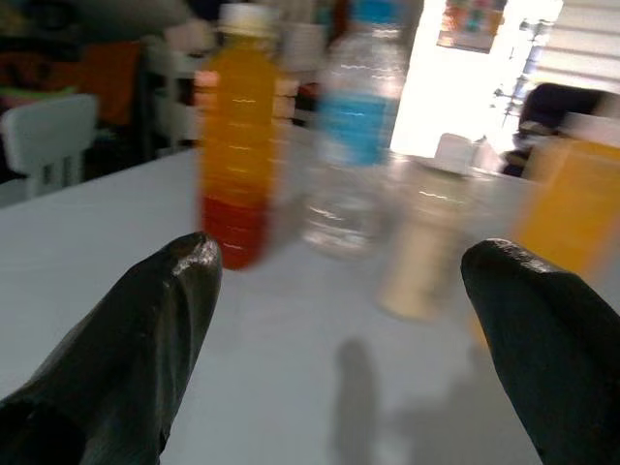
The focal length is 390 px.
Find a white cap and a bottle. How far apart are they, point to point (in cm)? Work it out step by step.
White cap: at (239, 18), depth ≈ 26.6 cm
Bottle: at (362, 77), depth ≈ 29.2 cm
Gap across the image ≈ 9.2 cm
Depth gap = 29.2 − 26.6 = 2.6 cm
Distance = √(gap across the image² + depth gap²) = √(9.2² + 2.6²) = 9.6 cm
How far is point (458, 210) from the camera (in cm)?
23.2
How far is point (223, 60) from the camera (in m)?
0.262
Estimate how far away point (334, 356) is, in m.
0.243
